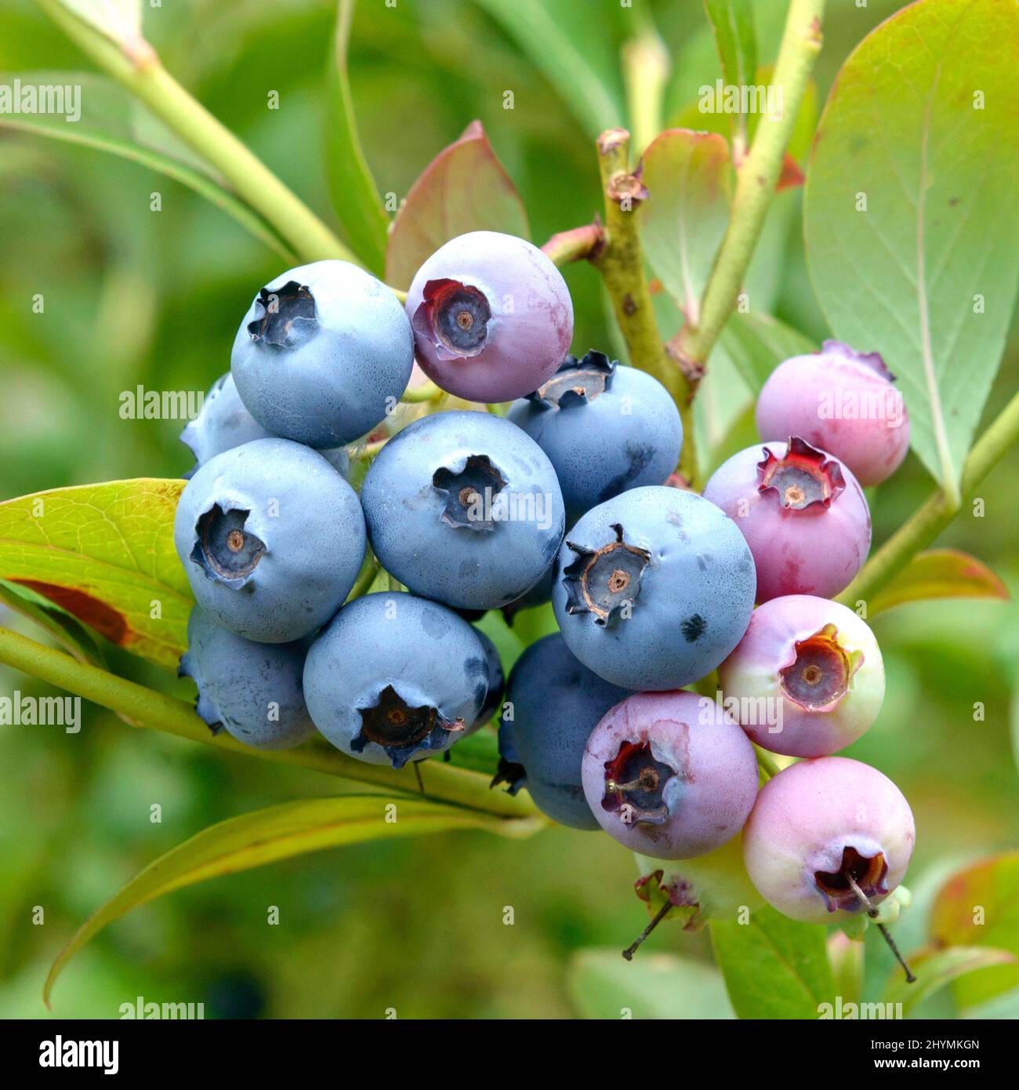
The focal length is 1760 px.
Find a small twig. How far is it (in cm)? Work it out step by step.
Location: (634, 279)
Endpoints: (602, 136), (687, 478)
Size in pixels = √((687 - 602)² + (478 - 136)²) = 352 px
Real size ≈ 3.2 cm
Distance = focal length · real size / size in pixels = 1760 · 3.2 / 352 = 16.0 cm
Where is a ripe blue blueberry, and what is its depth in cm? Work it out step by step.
Location: (463, 510)
Endpoints: (382, 447), (544, 572)
Size in pixels = √((544 - 382)² + (572 - 447)²) = 205 px
Real size ≈ 1.6 cm
Distance = focal length · real size / size in pixels = 1760 · 1.6 / 205 = 13.7 cm
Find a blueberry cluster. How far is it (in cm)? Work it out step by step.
Location: (561, 553)
Endpoints: (207, 400), (910, 819)
Size in pixels = √((910 - 207)² + (819 - 400)²) = 818 px
Real size ≈ 6.4 cm
Distance = focal length · real size / size in pixels = 1760 · 6.4 / 818 = 13.8 cm
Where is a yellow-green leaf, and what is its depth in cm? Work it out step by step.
Location: (278, 843)
Endpoints: (60, 952), (527, 821)
Size in pixels = √((527 - 60)² + (952 - 821)²) = 485 px
Real size ≈ 4.6 cm
Distance = focal length · real size / size in pixels = 1760 · 4.6 / 485 = 16.7 cm
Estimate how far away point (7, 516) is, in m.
0.14
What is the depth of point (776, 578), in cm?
14.4
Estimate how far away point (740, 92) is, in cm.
18.0
